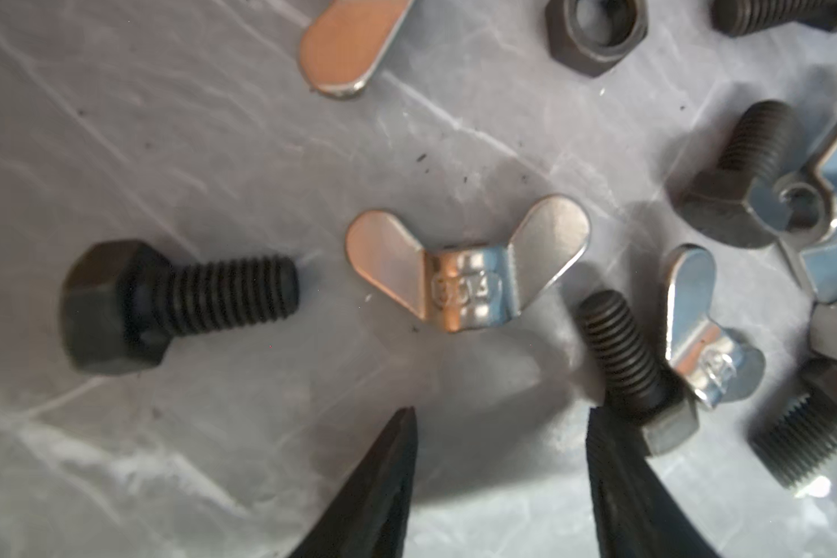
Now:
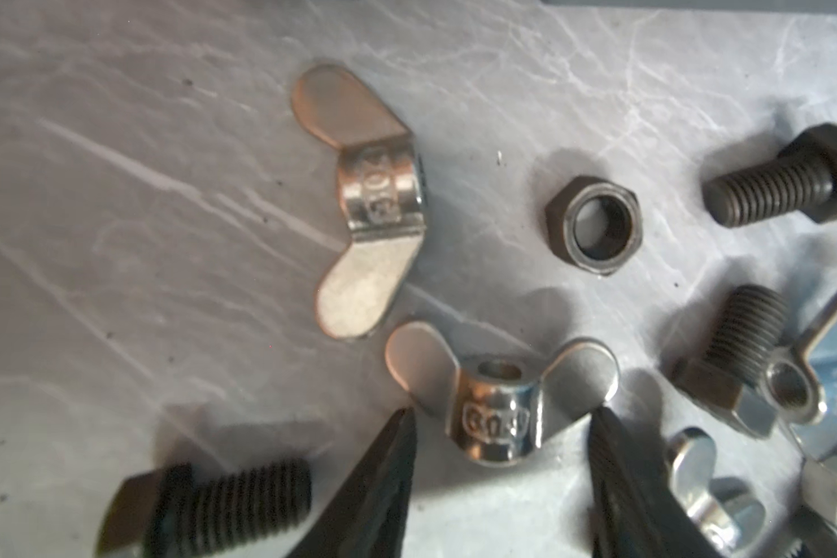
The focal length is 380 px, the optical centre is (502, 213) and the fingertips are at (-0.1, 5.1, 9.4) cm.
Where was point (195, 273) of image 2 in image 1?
[172, 50]
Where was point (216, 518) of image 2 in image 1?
[196, 300]
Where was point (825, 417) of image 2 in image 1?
out of view
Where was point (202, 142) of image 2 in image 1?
out of view
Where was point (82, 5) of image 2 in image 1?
out of view
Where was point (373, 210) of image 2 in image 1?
out of view
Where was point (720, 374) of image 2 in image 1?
[730, 173]
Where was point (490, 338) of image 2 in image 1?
[488, 150]
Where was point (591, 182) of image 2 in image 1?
out of view
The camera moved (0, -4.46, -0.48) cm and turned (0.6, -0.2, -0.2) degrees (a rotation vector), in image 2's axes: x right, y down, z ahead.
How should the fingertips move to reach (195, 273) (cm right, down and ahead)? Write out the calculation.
In image 1: (172, 50)
Lens distortion: small
Without the rotation = (172, 50) rotated by (-0.6, 0.2, 0.2) degrees = (176, 54)
Shift in y = 54 - 273 = -219 px
Pixels from centre = 54 - 213 = -159 px
Depth = (focal length · move down - pixels from centre · move ahead) / shift = (380 · (-4.46) - (-159) · (-0.48)) / (-219) = (-1694.8 - 76.32) / (-219) = -1771.12 / (-219) = 8.1 cm
Right of the camera = (x - centre x) · depth / focal length = (195 - 502) · 8.1 / 380 = -6.5 cm
Down from the camera = (y - centre y) · depth / focal length = (273 - 213) · 8.1 / 380 = 1.3 cm
From the fingertips = (right, down, depth) - fingertips = (-6.5, 1.3, 8.1) - (-0.1, 5.1, 9.4) = (-6.4, -3.8, -1.3) cm
Would closing now pinch that exact spot? no
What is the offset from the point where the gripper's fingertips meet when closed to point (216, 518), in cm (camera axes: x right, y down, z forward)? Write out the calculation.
In image 1: (196, 300)
Lens distortion: small
Without the rotation = (196, 300) rotated by (-0.6, 0.2, 0.2) degrees = (197, 303)
Shift in y = 303 - 518 = -215 px
Pixels from centre = 303 - 213 = 90 px
Depth = (focal length · move down - pixels from centre · move ahead) / shift = (380 · (-4.46) - 90 · (-0.48)) / (-215) = (-1694.8 - (-43.2)) / (-215) = -1651.6 / (-215) = 7.7 cm
Right of the camera ≈ -5.8 cm
Down from the camera ≈ 5.8 cm
From the fingertips = (right, down, depth) - fingertips = (-5.8, 5.8, 7.7) - (-0.1, 5.1, 9.4) = (-5.7, 0.7, -1.7) cm
Would closing now pinch that exact spot? no
